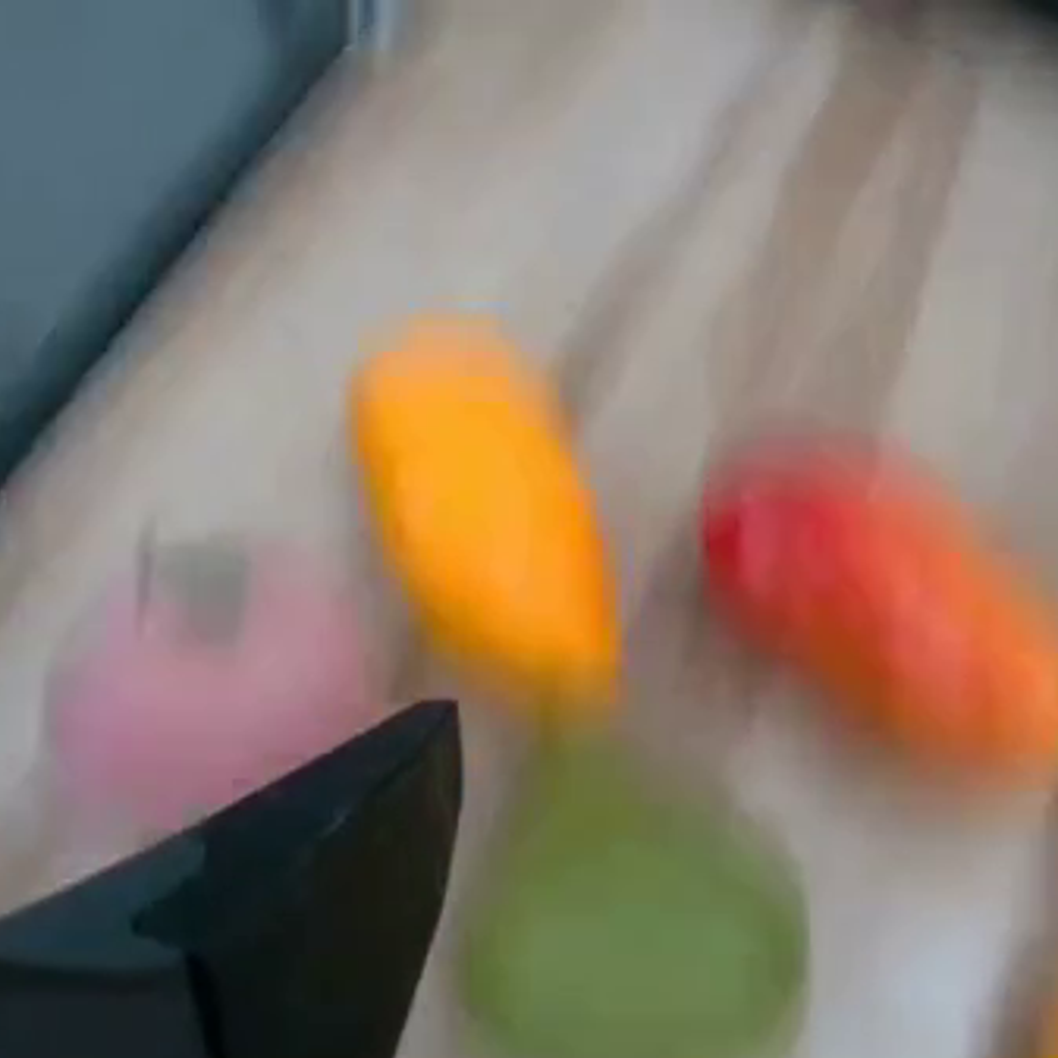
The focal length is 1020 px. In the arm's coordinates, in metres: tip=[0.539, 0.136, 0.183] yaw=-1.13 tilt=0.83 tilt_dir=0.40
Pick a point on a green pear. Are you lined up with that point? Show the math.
Green pear: pixel (632, 937)
Where the gripper would land, going straight down: (665, 949)
Error right in the image ≈ -0.009 m
Error up in the image ≈ 0.003 m
Image right, in the arm's axes = (cos(yaw), sin(yaw)) = (cos(-1.13), sin(-1.13)) = (0.427, -0.904)
Image up, in the arm's axes = (-sin(yaw), cos(yaw)) = (0.904, 0.427)
Move = error right * image right + error up * image up = -0.009 * (0.427, -0.904) + 0.003 * (0.904, 0.427) = (-0.001, 0.009) m
New position = tip + move = (0.539, 0.136) + (-0.001, 0.009) = (0.538, 0.145) m
Length of the move = sqrt((-0.001)^2 + 0.009^2) = 0.009 m
Lined up (within 0.02 m)? 0.009 < 0.02, so yes
